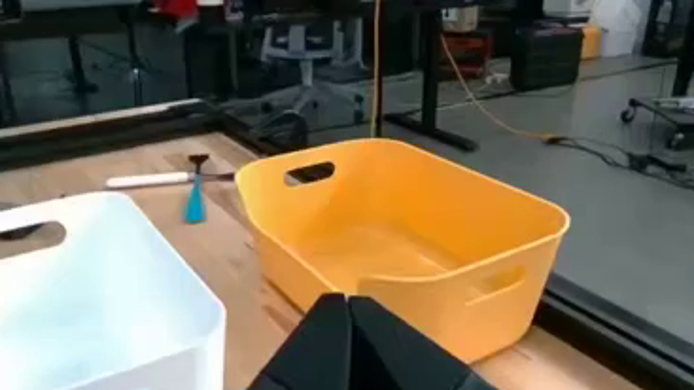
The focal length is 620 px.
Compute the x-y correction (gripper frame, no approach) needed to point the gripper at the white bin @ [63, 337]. left: 15.8 cm, down: 15.4 cm
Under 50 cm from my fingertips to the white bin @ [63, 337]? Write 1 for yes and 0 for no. 1
